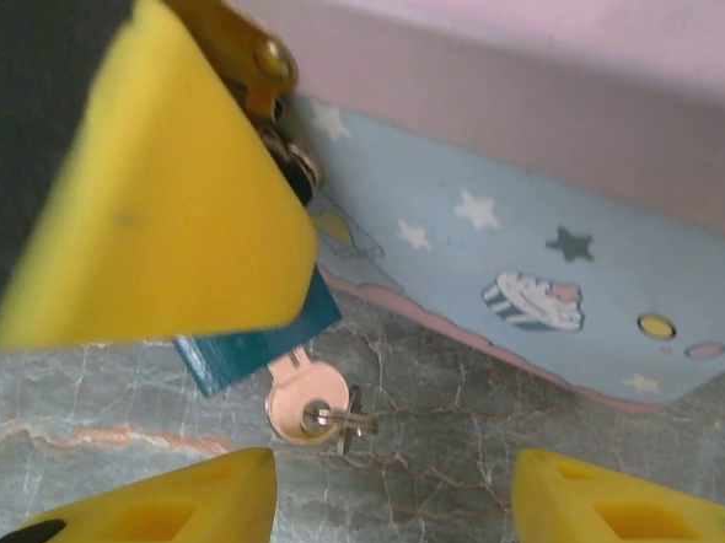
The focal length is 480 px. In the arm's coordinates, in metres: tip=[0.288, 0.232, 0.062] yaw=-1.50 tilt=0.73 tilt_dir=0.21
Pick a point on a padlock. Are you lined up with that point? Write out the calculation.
Padlock: pixel (256, 342)
Going straight down, the gripper lands at: (414, 456)
Offset right in the picture ≈ -0.017 m
Offset up in the picture ≈ 0.020 m
Picture right, in the arm's axes = (cos(yaw), sin(yaw)) = (cos(-1.50), sin(-1.50)) = (0.071, -0.997)
Picture up, in the arm's axes = (-sin(yaw), cos(yaw)) = (0.997, 0.071)
Move = offset right * picture right + offset up * picture up = -0.017 * (0.071, -0.997) + 0.020 * (0.997, 0.071) = (0.019, 0.018) m
Goal = tip + move = (0.288, 0.232) + (0.019, 0.018) = (0.307, 0.250) m
Distance to move = sqrt(0.019^2 + 0.018^2) = 0.026 m
Lined up (within 0.02 m)? 0.026 >= 0.02, so no
